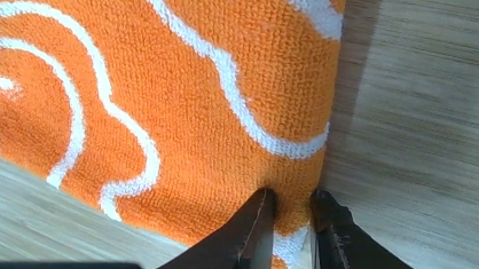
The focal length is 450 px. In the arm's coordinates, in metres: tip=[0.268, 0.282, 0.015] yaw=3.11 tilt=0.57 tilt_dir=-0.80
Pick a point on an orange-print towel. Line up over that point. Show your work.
Orange-print towel: at (135, 30)
Spot straight below the gripper: (291, 204)
Gap right in the image ≈ -0.046 m
Gap up in the image ≈ 0.055 m
Image right, in the arm's axes = (cos(yaw), sin(yaw)) = (cos(3.11), sin(3.11)) = (-1.000, 0.032)
Image up, in the arm's axes = (-sin(yaw), cos(yaw)) = (-0.032, -1.000)
Move = gap right * image right + gap up * image up = -0.046 * (-1.000, 0.032) + 0.055 * (-0.032, -1.000) = (0.044, -0.056) m
Target = tip + move = (0.268, 0.282) + (0.044, -0.056) = (0.312, 0.226) m
Length of the move = sqrt(0.044^2 + (-0.056)^2) = 0.071 m
Already lined up (within 0.02 m)? 0.071 >= 0.02, so no
